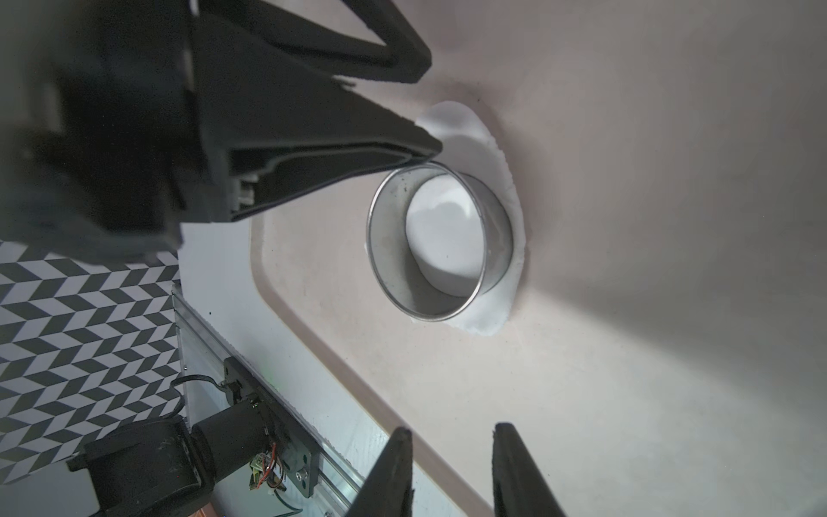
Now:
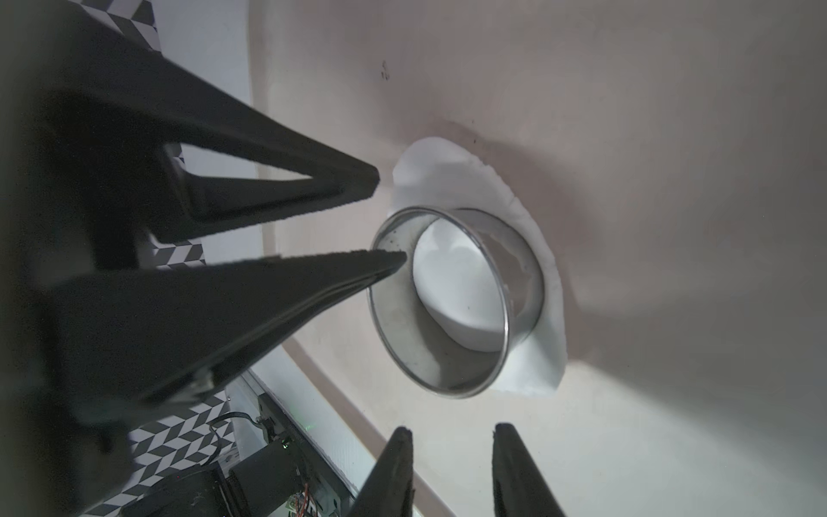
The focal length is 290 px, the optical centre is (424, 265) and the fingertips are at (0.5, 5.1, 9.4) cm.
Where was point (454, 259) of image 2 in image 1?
[445, 213]
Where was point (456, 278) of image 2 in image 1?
[442, 230]
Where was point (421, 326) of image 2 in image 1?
[404, 259]
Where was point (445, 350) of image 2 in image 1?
[418, 283]
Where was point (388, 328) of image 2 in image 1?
[377, 249]
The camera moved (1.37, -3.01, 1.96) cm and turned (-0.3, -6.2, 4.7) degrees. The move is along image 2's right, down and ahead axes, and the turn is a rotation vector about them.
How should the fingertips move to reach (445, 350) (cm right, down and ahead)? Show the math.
In image 1: (418, 283)
Lens distortion: small
With the camera's turn undone = (418, 283) rotated by (0.3, 6.2, -4.7) degrees = (451, 281)
Parallax in y = 281 - 350 = -69 px
Pixels from centre = 281 - 265 = 16 px
Depth = (focal length * move down - pixels from centre * move ahead) / parallax = (290 * (-3.01) - 16 * 1.96) / (-69) = (-872.9 - 31.36) / (-69) = -904.26 / (-69) = 13.1 cm
Right of the camera: about 0.9 cm
Down from the camera: about 3.6 cm
From the fingertips = (right, down, depth) - fingertips = (0.9, 3.6, 13.1) - (0.5, 5.1, 9.4) = (0.4, -1.5, 3.7) cm
Between the fingers? no
